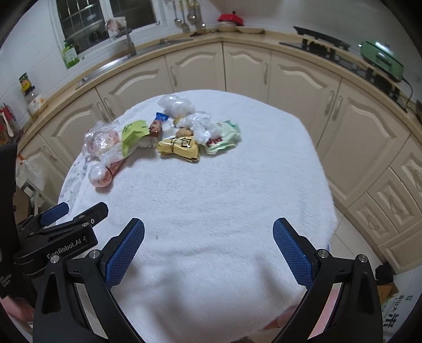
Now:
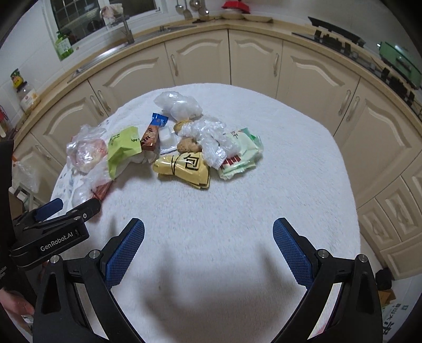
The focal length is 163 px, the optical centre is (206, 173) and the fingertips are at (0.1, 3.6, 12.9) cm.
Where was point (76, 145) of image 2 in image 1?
[93, 134]
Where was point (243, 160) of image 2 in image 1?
[224, 140]
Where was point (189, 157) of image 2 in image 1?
[184, 139]
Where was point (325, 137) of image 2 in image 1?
[296, 126]
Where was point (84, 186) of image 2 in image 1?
[100, 162]
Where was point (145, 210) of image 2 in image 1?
[149, 179]
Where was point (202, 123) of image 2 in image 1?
[193, 115]
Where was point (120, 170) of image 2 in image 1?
[130, 150]
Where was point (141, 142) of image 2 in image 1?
[148, 129]
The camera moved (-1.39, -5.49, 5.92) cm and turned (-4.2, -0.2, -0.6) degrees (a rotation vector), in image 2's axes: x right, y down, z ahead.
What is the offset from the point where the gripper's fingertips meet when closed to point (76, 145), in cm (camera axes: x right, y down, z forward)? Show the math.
Same point in image 1: (93, 134)
Lens distortion: too large to triangulate
Depth by eye ~ 20.8 cm
Right of the camera ~ -22.1 cm
Down from the camera ~ -4.7 cm
From the fingertips = (right, down, depth) - fingertips = (-22.1, -4.7, 20.8) - (0.1, 3.6, 12.9) = (-22.2, -8.3, 7.9) cm
Would the fingertips close on that exact spot? no
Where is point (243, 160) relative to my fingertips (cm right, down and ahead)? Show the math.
Same point in image 1: (224, 140)
Lens distortion: small
With the camera's turn undone = (224, 140) rotated by (4.2, 0.2, 0.6) degrees = (225, 128)
Parallax in y = 128 - 160 = -32 px
Pixels from centre = 128 - 173 = -45 px
Depth = (focal length * move down - pixels from centre * move ahead) / parallax = (163 * (-5.49) - (-45) * 5.92) / (-32) = (-894.87 - (-266.4)) / (-32) = -628.47 / (-32) = 19.6 cm
Right of the camera = (x - centre x) * depth / focal length = (243 - 206) * 19.6 / 163 = 4.4 cm
Down from the camera = (y - centre y) * depth / focal length = (160 - 173) * 19.6 / 163 = -1.6 cm
From the fingertips = (right, down, depth) - fingertips = (4.4, -1.6, 19.6) - (0.1, 3.6, 12.9) = (4.3, -5.2, 6.7) cm
Would the fingertips close on that exact spot? no
